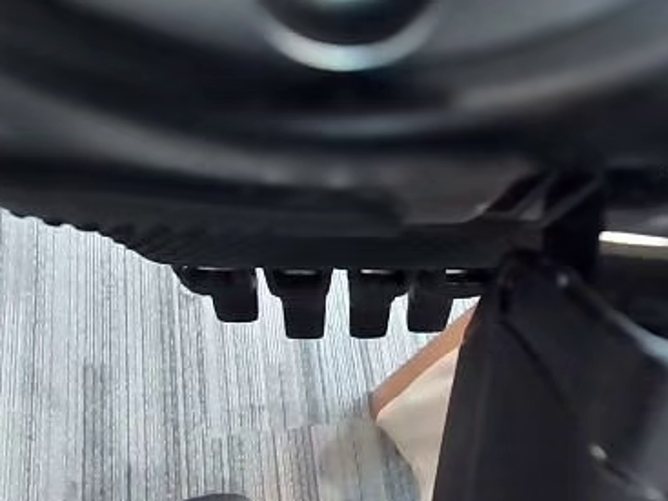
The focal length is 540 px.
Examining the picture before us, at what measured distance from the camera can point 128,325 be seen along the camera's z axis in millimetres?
613

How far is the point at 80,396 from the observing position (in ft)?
1.873

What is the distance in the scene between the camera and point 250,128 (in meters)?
0.056

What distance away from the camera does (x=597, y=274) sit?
0.061m

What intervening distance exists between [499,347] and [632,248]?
19mm

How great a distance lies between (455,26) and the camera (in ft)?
0.171

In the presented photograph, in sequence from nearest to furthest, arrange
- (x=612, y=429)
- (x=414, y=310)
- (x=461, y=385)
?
(x=612, y=429)
(x=461, y=385)
(x=414, y=310)

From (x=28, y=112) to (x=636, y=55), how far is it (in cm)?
5.5

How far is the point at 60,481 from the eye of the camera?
53.1 centimetres

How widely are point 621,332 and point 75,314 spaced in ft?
2.108

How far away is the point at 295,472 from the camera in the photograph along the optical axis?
57.4cm

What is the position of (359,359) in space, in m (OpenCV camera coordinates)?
(0.031, 0.134, 0.647)

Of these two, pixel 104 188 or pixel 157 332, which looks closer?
pixel 104 188

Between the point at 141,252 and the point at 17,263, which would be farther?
the point at 17,263

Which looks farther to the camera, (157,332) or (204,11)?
(157,332)

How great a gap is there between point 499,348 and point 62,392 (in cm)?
60.8

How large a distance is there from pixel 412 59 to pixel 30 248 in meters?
0.676

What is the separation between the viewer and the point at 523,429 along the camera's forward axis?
58 mm

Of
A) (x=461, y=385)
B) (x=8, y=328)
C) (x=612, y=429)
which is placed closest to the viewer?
(x=612, y=429)

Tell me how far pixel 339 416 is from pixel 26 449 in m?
0.332

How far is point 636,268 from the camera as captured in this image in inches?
2.38

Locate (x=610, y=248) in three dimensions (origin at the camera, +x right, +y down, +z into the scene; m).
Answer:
(0.031, 0.000, 0.061)

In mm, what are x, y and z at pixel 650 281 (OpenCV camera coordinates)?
(35, 4, 60)
